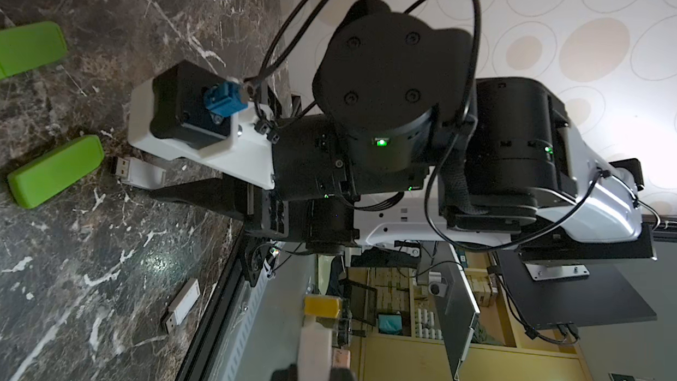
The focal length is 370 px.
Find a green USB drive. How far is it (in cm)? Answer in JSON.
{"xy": [58, 170], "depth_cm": 19.9}
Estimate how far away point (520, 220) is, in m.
0.227
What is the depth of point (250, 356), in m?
0.524
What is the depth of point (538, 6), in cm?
62.3
